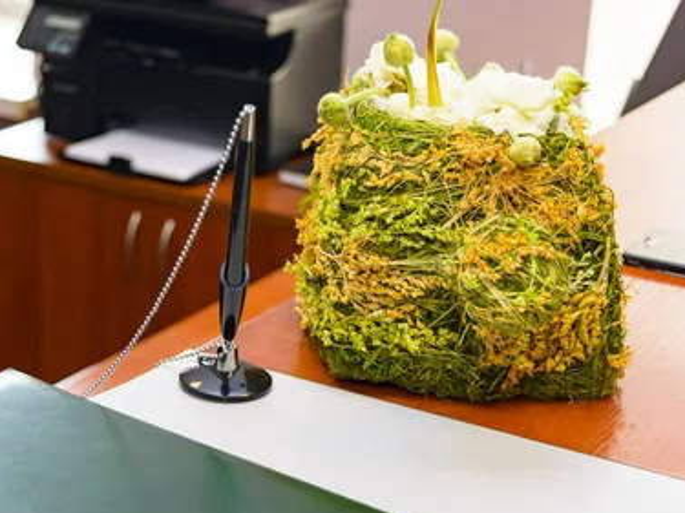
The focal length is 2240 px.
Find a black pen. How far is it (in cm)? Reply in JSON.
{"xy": [238, 227], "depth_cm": 137.7}
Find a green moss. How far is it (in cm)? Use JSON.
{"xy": [461, 261], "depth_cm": 134.7}
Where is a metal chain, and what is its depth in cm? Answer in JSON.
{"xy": [179, 263], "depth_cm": 145.1}
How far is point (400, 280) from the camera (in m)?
1.363
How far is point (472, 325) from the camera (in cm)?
136.3
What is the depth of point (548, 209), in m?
1.358
